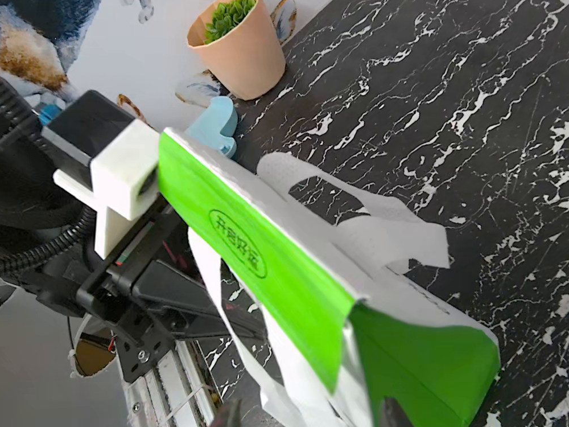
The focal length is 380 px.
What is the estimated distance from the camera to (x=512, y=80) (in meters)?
0.416

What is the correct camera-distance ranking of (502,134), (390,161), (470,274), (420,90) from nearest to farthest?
(470,274) → (502,134) → (390,161) → (420,90)

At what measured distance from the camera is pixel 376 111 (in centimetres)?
49.7

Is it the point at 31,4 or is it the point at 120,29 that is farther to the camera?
the point at 120,29

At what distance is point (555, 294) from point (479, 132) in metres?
0.180

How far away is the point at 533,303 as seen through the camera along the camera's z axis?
0.986ft

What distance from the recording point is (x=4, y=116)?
0.204 metres

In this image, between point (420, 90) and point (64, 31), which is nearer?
point (420, 90)

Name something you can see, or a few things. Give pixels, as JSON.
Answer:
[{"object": "white handle strap", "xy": [304, 411]}]

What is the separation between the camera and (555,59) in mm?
402

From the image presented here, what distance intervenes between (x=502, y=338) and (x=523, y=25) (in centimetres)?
36.7

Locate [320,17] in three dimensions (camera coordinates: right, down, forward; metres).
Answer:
(0.067, -0.337, 0.689)

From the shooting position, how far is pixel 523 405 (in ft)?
0.898

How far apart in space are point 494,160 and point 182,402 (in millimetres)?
405

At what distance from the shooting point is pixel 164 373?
45.5 cm

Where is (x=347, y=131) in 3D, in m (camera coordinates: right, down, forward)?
(0.086, -0.103, 0.506)

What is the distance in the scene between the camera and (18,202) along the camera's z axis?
0.741 feet

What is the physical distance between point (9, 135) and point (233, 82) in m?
0.452
